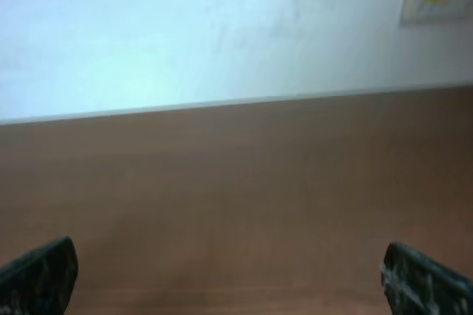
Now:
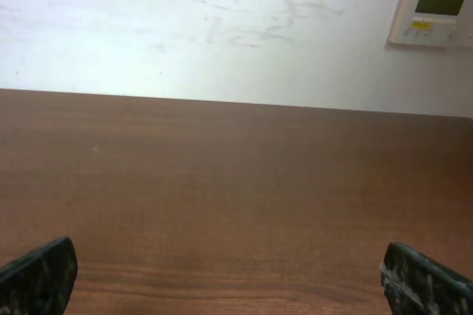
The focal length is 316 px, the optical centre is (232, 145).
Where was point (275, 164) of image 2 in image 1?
[296, 165]
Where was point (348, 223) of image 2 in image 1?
[369, 220]
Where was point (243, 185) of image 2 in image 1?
[267, 192]
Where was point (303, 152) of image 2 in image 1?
[322, 148]
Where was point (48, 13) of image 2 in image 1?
[66, 45]
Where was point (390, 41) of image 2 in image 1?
[403, 18]
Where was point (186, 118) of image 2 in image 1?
[207, 126]
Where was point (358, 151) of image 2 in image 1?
[377, 140]
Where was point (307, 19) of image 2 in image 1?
[313, 11]
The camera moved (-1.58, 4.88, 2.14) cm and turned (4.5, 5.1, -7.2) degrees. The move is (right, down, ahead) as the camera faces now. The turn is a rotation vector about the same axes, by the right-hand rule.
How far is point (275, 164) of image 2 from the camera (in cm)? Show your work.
Same point in image 1: (296, 165)
Lens distortion: small
Corrected for the turn = (296, 165) rotated by (-4.5, -5.1, 7.2) degrees = (263, 196)
Parallax in y = 196 − 164 = 32 px
Pixels from centre = 196 − 145 = 51 px
Depth = (focal length × move down − pixels from centre × move ahead) ÷ parallax = (316 × 4.88 − 51 × 2.14) ÷ 32 = (1542.08 − 109.14) ÷ 32 = 1432.94 ÷ 32 = 44.8 cm
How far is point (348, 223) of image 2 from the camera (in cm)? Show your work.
Same point in image 1: (369, 220)
Lens distortion: small
Corrected for the turn = (369, 220) rotated by (-4.5, -5.1, 7.2) degrees = (328, 259)
Parallax in y = 259 − 223 = 36 px
Pixels from centre = 259 − 145 = 114 px
Depth = (focal length × move down − pixels from centre × move ahead) ÷ parallax = (316 × 4.88 − 114 × 2.14) ÷ 36 = (1542.08 − 243.96) ÷ 36 = 1298.12 ÷ 36 = 36.1 cm
